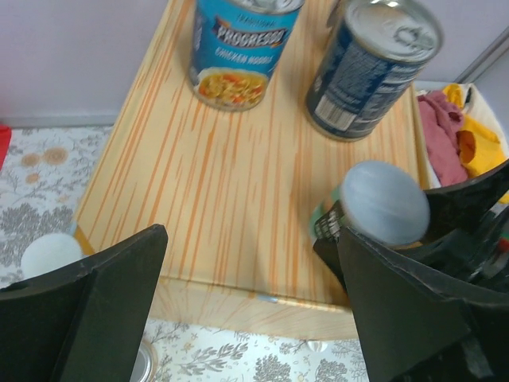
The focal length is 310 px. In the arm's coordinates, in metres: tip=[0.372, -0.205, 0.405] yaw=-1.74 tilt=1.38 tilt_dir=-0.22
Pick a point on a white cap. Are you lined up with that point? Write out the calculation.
White cap: pixel (384, 203)
Spot straight below the gripper: (222, 277)
Offset right in the picture ≈ 0.103 m
Offset up in the picture ≈ 0.042 m
Picture right, in the arm's axes = (cos(yaw), sin(yaw)) = (cos(-1.74), sin(-1.74)) = (-0.168, -0.986)
Picture up, in the arm's axes = (-sin(yaw), cos(yaw)) = (0.986, -0.168)
Move = offset right × picture right + offset up × picture up = 0.103 × (-0.168, -0.986) + 0.042 × (0.986, -0.168) = (0.024, -0.109) m
New position = tip + move = (0.372, -0.205) + (0.024, -0.109) = (0.396, -0.314) m
Distance to move = √(0.024² + (-0.109)²) = 0.112 m
Lined up (within 0.02 m)? 0.112 ≥ 0.02, so no
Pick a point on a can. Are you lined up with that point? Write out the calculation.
Can: pixel (384, 41)
Spot straight below the gripper: (222, 277)
Offset right in the picture ≈ 0.103 m
Offset up in the picture ≈ 0.162 m
Picture right, in the arm's axes = (cos(yaw), sin(yaw)) = (cos(-1.74), sin(-1.74)) = (-0.168, -0.986)
Picture up, in the arm's axes = (-sin(yaw), cos(yaw)) = (0.986, -0.168)
Move = offset right × picture right + offset up × picture up = 0.103 × (-0.168, -0.986) + 0.162 × (0.986, -0.168) = (0.142, -0.129) m
New position = tip + move = (0.372, -0.205) + (0.142, -0.129) = (0.514, -0.334) m
Distance to move = √(0.142² + (-0.129)²) = 0.192 m
Lined up (within 0.02 m)? 0.192 ≥ 0.02, so no
